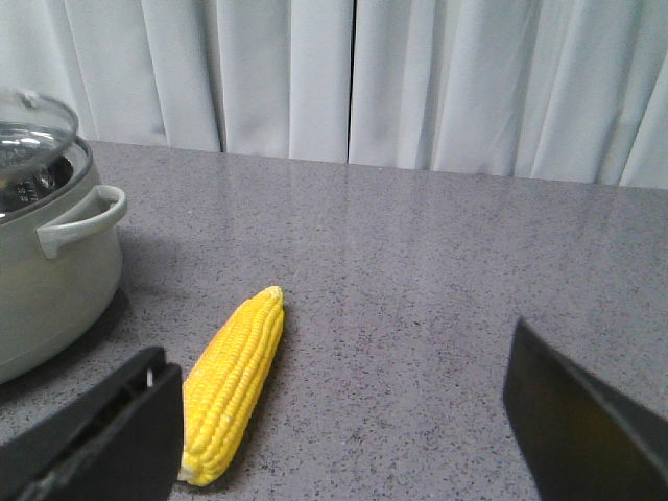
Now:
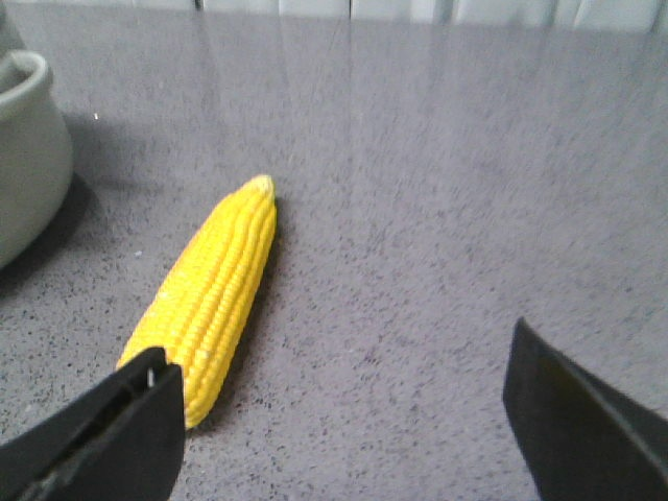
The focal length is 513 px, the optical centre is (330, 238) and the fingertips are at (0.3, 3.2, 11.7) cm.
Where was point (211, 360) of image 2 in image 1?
[231, 425]
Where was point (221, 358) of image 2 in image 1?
[239, 424]
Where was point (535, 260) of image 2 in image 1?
[492, 363]
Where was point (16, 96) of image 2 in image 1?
[102, 217]
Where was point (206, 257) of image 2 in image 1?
[230, 345]
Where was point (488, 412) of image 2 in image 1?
[450, 482]
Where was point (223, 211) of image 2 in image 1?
[244, 311]
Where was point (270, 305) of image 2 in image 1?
[276, 391]
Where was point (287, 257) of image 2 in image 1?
[290, 353]
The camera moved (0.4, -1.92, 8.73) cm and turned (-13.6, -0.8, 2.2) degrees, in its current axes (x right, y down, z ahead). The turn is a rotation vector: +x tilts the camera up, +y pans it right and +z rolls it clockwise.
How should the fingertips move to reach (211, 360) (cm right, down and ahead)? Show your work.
Match in image 1: (231, 425)
Lens distortion: small
Without the rotation = (231, 425) rotated by (13.6, 0.8, -2.2) degrees = (248, 299)
Disparity in y = 299 - 360 = -61 px
Pixels from centre = 299 - 238 = 61 px
Depth = (focal length * move down - pixels from centre * move ahead) / disparity = (513 * (-1.92) - 61 * 8.73) / (-61) = (-984.96 - 532.53) / (-61) = -1517.49 / (-61) = 24.9 cm
Right of the camera = (x - centre x) * depth / focal length = (211 - 330) * 24.9 / 513 = -5.8 cm
Down from the camera = (y - centre y) * depth / focal length = (360 - 238) * 24.9 / 513 = 5.9 cm
Offset = (right, down, depth) - fingertips = (-5.8, 5.9, 24.9) - (0.3, 3.2, 11.7) = (-6.1, 2.7, 13.2) cm
Between the fingers? no
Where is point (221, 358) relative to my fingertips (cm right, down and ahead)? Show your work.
Match in image 1: (239, 424)
Lens distortion: small
Without the rotation = (239, 424) rotated by (13.6, 0.8, -2.2) degrees = (256, 298)
Disparity in y = 298 - 358 = -60 px
Pixels from centre = 298 - 238 = 60 px
Depth = (focal length * move down - pixels from centre * move ahead) / disparity = (513 * (-1.92) - 60 * 8.73) / (-60) = (-984.96 - 523.8) / (-60) = -1508.76 / (-60) = 25.1 cm
Right of the camera = (x - centre x) * depth / focal length = (221 - 330) * 25.1 / 513 = -5.3 cm
Down from the camera = (y - centre y) * depth / focal length = (358 - 238) * 25.1 / 513 = 5.9 cm
Offset = (right, down, depth) - fingertips = (-5.3, 5.9, 25.1) - (0.3, 3.2, 11.7) = (-5.6, 2.7, 13.4) cm
Between the fingers? no
